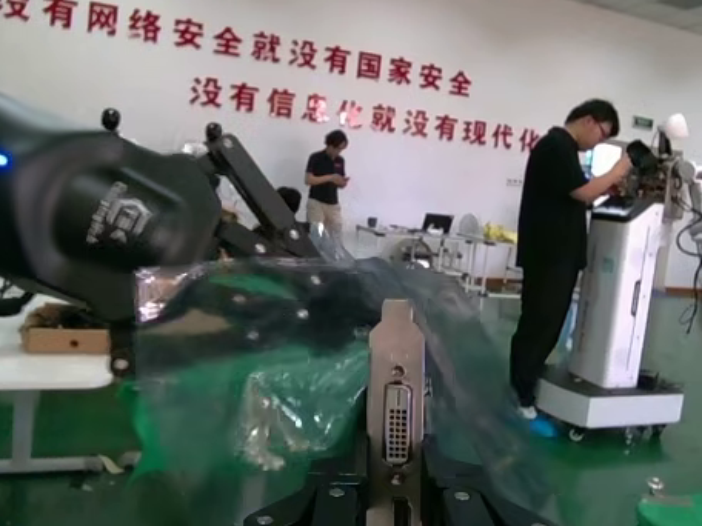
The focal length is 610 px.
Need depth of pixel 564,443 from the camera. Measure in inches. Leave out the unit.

112

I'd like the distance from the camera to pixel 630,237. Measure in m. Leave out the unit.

2.81

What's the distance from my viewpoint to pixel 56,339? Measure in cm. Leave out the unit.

130

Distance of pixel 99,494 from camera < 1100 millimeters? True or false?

False

